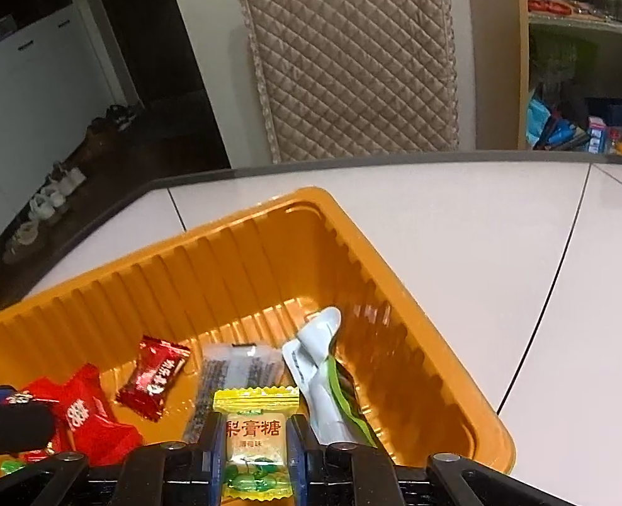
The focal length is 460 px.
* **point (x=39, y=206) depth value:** 2002 millimetres
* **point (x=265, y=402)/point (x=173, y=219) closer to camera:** Point (x=265, y=402)
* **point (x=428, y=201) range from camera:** 388 millimetres
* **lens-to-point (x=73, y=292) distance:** 271 millimetres
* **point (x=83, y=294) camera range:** 272 millimetres
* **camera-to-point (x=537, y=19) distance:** 669 millimetres
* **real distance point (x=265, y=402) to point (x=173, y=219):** 330 millimetres
